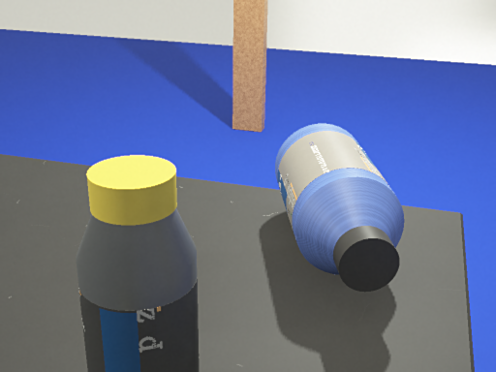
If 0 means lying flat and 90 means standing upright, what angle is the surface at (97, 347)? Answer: About 90 deg
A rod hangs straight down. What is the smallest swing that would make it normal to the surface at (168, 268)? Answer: About 67 deg
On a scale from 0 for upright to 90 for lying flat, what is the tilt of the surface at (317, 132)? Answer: About 79 deg
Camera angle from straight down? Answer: About 66 deg
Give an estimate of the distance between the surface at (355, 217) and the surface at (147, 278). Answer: About 0.137 m
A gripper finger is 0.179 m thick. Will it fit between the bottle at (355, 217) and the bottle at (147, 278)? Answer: No
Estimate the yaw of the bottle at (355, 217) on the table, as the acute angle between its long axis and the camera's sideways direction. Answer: About 85 deg
